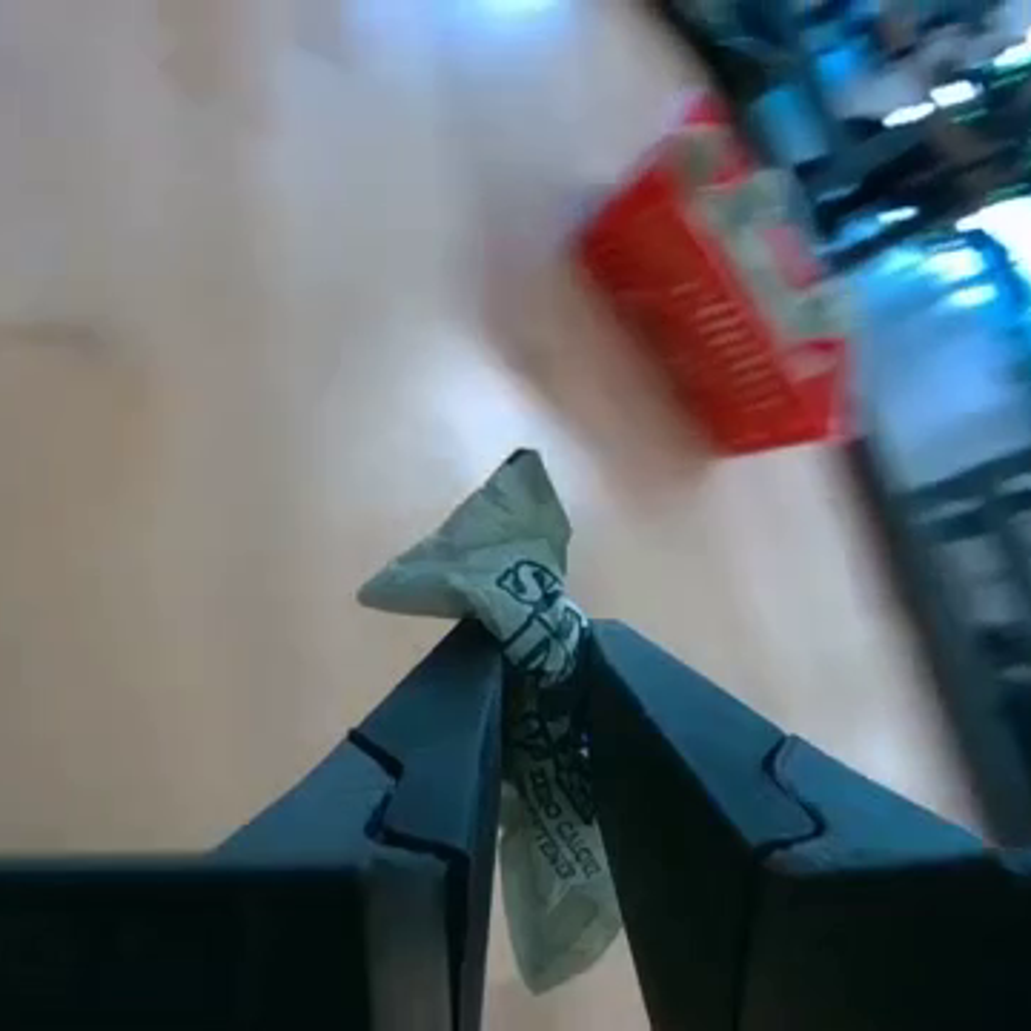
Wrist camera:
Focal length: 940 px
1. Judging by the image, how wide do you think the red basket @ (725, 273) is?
Somewhere near 14.0 centimeters.
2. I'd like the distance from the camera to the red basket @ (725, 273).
Roughly 37.4 centimeters from the viewpoint.
